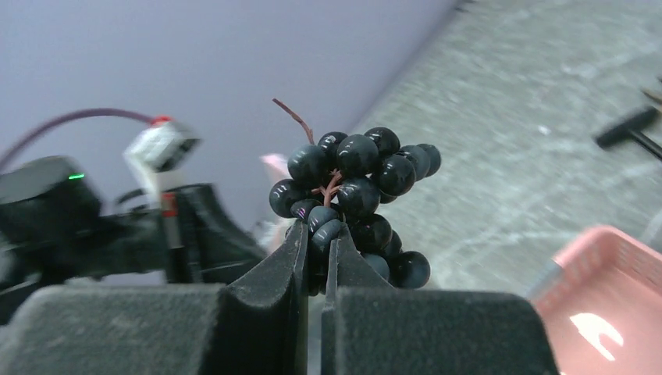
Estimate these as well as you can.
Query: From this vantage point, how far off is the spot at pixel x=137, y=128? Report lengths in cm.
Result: Approx. 58.1 cm
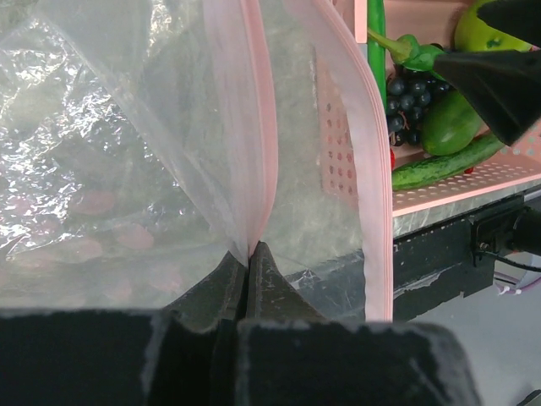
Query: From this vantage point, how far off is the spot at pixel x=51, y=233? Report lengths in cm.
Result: Approx. 28.5 cm
